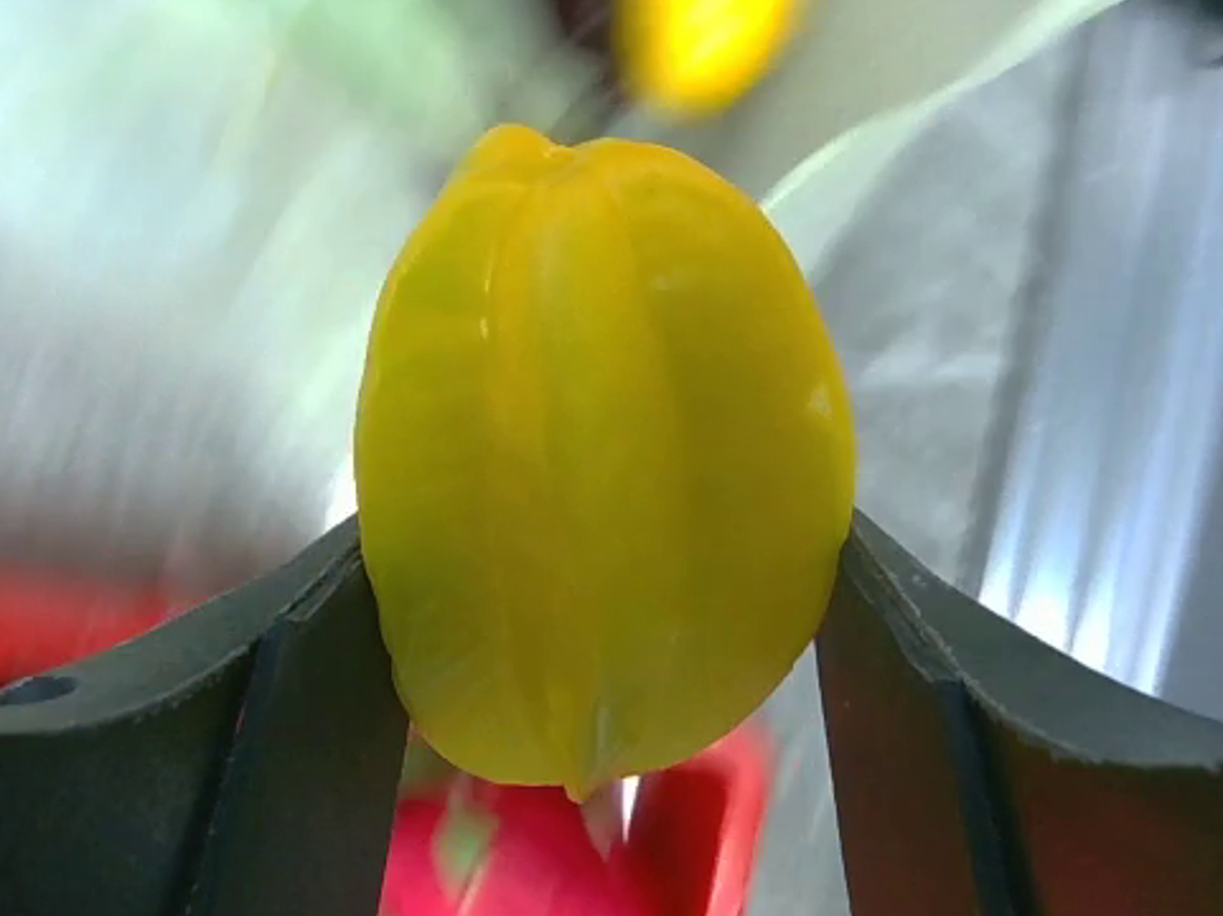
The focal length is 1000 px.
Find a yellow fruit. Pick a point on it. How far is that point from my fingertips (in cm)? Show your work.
Where the fingertips would meet: pixel (628, 517), depth ≈ 14.9 cm
Yellow fruit: pixel (606, 416), depth ≈ 10.7 cm
Forward = object depth − fingertip depth = 10.7 − 14.9 = -4.2 cm
Right of the fingertips ≈ -0.1 cm
Down from the fingertips ≈ -1.6 cm
Distance = √(forward² + right² + down²) = √((-4.2)² + (-0.1)² + (-1.6)²) = 4.5 cm
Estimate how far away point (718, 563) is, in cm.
11.5
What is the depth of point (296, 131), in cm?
37.9
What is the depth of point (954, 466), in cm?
42.0
